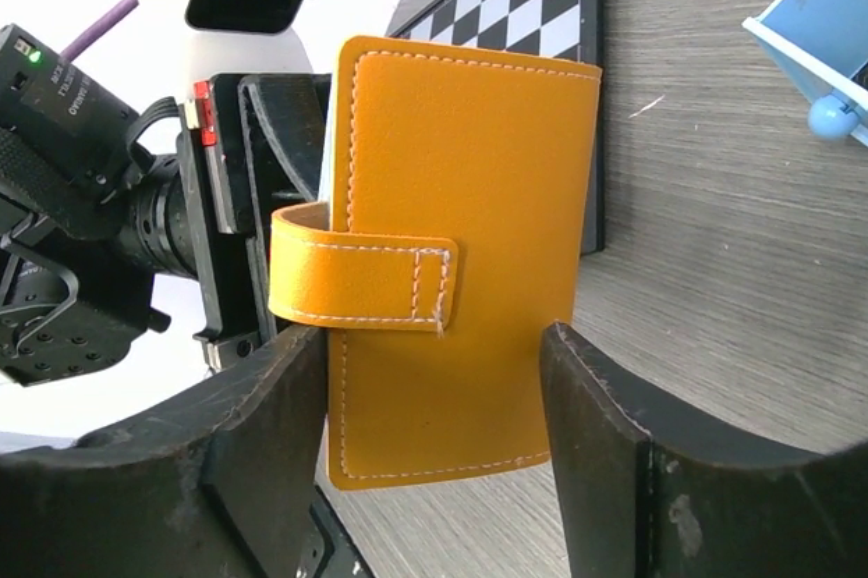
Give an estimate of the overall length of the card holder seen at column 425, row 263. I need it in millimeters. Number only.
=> 99
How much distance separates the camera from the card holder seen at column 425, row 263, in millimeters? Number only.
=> 129
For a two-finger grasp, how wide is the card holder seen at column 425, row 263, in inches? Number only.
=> 2.7
